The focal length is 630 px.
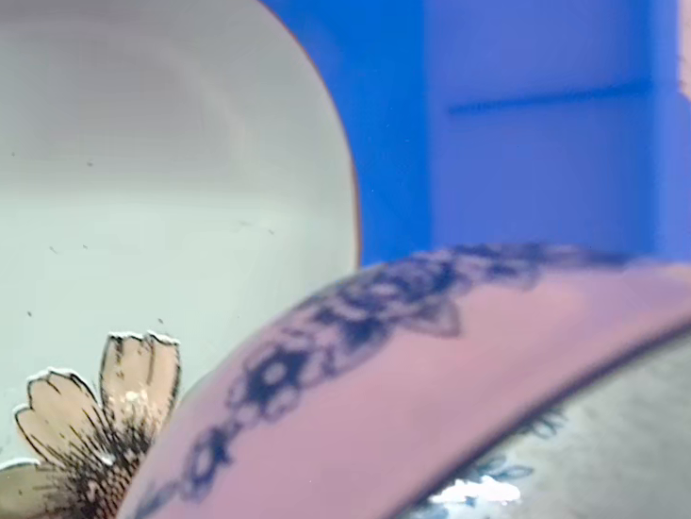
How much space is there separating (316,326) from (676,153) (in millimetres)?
217

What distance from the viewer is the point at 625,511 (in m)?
0.143

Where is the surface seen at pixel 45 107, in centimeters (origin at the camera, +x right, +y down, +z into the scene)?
(-9.6, -4.6, 18.8)

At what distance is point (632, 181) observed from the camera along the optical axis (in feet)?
0.866

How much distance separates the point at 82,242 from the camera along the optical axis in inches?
7.72

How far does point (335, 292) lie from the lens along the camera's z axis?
8.4 centimetres

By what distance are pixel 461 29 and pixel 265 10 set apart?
12.1 cm

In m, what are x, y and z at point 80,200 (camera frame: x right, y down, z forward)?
(-0.087, -0.017, 0.197)

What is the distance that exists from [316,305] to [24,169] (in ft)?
0.482

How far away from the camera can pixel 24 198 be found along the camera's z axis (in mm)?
187

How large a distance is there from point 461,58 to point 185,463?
0.859 feet

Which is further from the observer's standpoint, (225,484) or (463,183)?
(463,183)

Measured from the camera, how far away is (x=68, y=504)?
19.9cm

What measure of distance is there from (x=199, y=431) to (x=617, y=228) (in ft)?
0.732

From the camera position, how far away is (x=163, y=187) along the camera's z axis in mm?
213

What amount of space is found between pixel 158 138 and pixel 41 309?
6.7cm

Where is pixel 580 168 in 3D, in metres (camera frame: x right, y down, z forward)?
(0.079, -0.032, 0.275)

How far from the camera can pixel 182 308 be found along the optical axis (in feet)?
0.711

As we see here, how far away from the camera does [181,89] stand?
20.7 centimetres
